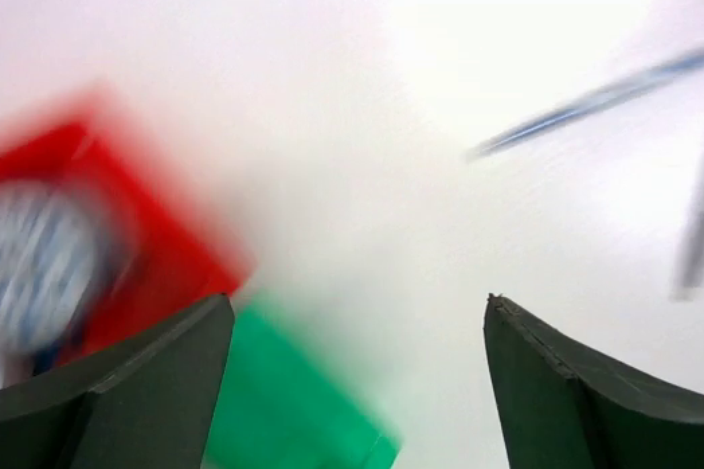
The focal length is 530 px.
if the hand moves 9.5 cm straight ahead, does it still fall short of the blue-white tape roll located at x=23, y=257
no
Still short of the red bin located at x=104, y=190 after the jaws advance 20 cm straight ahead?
no
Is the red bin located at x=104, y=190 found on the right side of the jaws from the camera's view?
no
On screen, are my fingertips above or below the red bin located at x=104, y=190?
below
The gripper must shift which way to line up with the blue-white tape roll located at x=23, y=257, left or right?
left
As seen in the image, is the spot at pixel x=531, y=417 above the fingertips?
no
